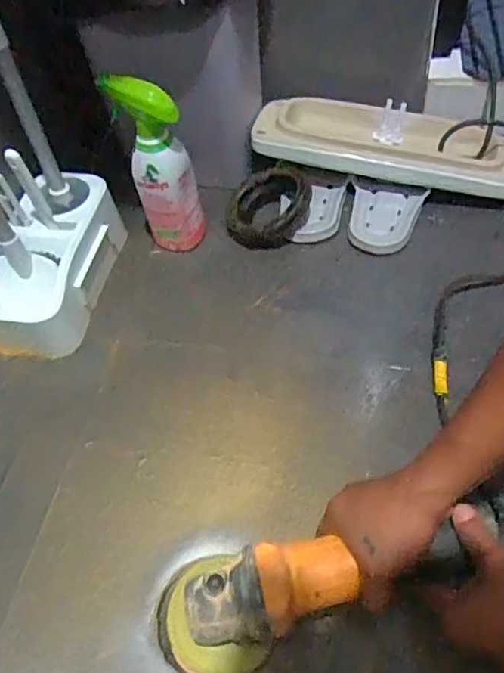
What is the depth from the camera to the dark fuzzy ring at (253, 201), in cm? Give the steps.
Edges: (227, 208), (309, 208)
Physical span across the line of sight ≈ 11.5 cm
Apparent span = 309 - 227 = 82 px
Focal length ≈ 570 px
Distance from the camera = focal length · physical span / apparent span = 570 · 11.5 / 82 = 79.9 cm
